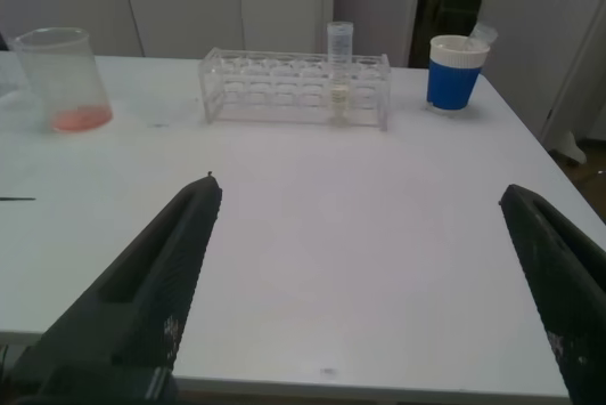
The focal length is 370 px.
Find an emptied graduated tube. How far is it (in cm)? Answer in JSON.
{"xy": [338, 27], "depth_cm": 42.9}
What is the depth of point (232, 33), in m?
1.32
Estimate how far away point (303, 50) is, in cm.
113.0
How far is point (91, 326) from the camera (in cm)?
6.9
